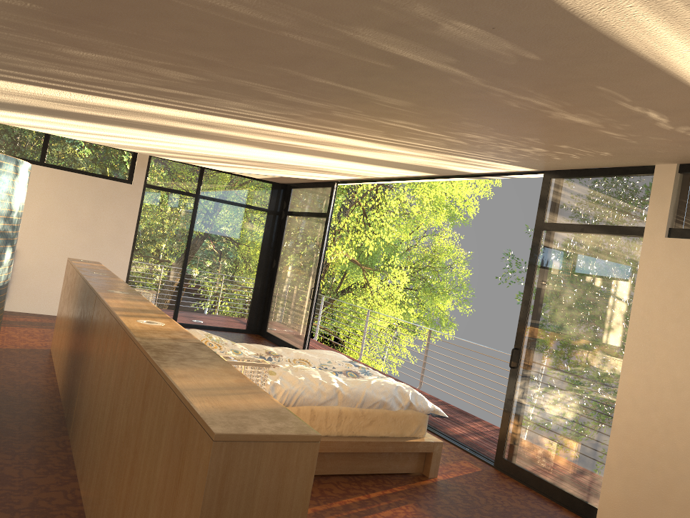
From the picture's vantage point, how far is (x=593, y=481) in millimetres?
4242

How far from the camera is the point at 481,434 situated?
6.15 metres

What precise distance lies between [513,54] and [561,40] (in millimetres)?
162

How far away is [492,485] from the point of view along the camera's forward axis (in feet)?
15.3

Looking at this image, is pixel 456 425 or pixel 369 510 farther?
pixel 456 425

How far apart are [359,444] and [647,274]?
2250 millimetres

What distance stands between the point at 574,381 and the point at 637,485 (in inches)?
33.0

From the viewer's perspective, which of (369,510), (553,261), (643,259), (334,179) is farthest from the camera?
(334,179)

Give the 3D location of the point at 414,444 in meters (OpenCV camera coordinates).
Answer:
(0.50, 1.33, 4.53)

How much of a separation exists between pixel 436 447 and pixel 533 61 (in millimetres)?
3584

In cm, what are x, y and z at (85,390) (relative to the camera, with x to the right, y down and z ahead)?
(-158, 80, 398)

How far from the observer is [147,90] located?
91.9 inches

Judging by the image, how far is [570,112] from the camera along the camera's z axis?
2.31 metres

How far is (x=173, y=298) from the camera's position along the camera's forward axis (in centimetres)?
978

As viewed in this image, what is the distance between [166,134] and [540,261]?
2.99 m

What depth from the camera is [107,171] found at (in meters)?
9.21

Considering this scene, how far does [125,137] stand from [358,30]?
3053 mm

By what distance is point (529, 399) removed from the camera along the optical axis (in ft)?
16.0

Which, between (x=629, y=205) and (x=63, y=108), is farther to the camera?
(x=629, y=205)

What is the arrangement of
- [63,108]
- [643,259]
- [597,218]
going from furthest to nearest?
[597,218]
[643,259]
[63,108]

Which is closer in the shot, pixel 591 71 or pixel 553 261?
pixel 591 71

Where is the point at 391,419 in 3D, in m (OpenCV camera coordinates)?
(0.34, 1.15, 4.53)

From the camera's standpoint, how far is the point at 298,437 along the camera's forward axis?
5.84 ft
